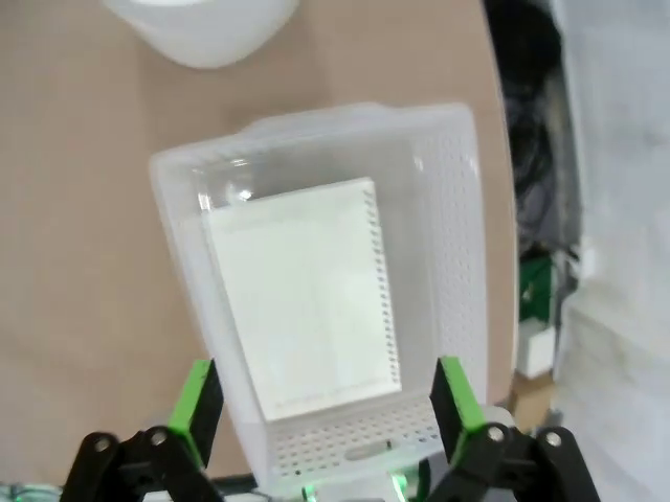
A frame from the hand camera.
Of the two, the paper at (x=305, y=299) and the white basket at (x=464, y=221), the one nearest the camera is the white basket.
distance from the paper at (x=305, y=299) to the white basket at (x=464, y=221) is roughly 5.8 in
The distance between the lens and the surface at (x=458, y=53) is 11.7 in.
